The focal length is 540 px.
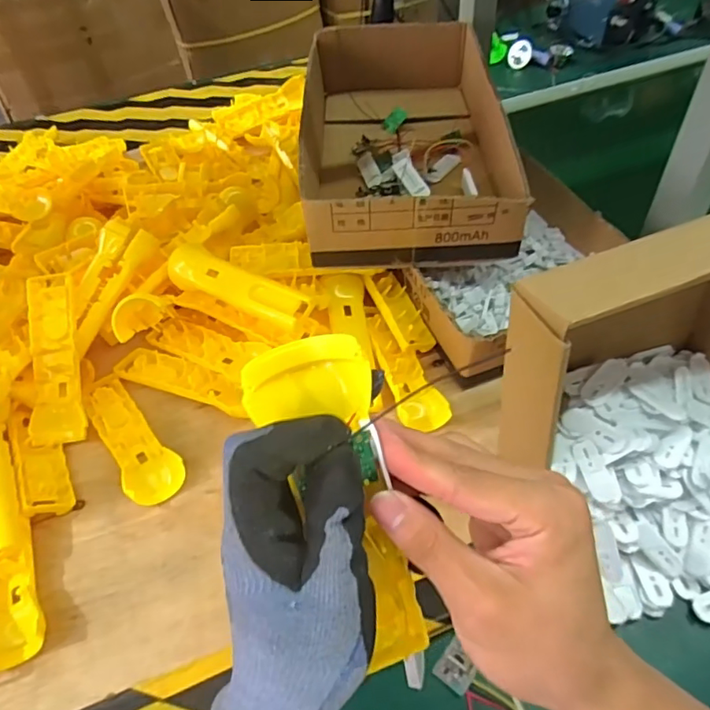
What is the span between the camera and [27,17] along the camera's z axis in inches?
57.51

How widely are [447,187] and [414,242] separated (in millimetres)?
160

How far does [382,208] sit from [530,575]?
35.7 centimetres

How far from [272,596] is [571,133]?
1.304 meters

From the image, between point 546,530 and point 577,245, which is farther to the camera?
point 577,245

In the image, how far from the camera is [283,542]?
214 millimetres

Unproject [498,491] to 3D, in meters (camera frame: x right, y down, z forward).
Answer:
(0.057, 0.054, 0.216)

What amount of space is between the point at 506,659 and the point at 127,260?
501 mm

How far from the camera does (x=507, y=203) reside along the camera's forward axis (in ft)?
1.610

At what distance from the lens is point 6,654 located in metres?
0.404

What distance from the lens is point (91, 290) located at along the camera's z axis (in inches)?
21.56

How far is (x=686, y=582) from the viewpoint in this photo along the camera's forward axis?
42.6cm

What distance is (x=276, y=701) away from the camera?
21.3 centimetres

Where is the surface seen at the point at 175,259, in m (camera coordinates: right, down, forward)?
(-0.188, -0.100, 0.570)

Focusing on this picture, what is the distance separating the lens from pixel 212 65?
2375 millimetres

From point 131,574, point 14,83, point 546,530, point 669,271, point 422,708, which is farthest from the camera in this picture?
point 14,83

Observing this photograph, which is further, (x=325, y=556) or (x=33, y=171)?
(x=33, y=171)

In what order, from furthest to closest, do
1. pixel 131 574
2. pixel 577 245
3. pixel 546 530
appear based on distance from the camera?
1. pixel 577 245
2. pixel 131 574
3. pixel 546 530

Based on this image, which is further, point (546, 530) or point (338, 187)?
point (338, 187)

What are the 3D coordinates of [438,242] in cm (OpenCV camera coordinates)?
(8.0, -10.9, 52.4)

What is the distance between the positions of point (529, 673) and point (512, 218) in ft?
1.285

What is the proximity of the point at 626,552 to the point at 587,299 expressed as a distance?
0.223 meters

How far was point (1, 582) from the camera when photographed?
0.440 m
